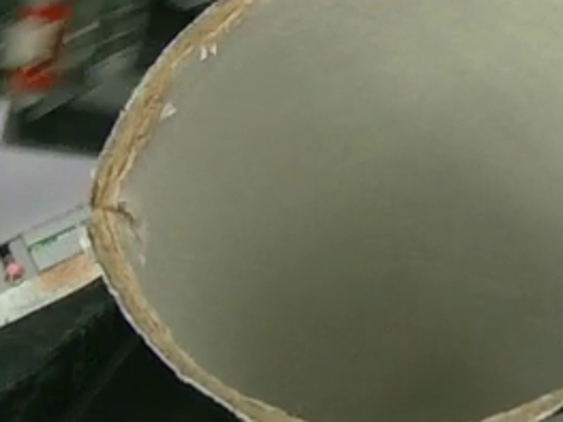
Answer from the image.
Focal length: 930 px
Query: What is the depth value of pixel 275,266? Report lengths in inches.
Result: 5.0 inches.
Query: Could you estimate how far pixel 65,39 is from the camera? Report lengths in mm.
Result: 209 millimetres.
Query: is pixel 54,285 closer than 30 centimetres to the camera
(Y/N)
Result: N.
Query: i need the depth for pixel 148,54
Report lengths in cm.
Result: 21.1 centimetres.
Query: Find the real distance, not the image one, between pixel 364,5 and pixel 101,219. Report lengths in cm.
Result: 4.4 centimetres.
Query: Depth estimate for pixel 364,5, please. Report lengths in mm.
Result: 120 millimetres.
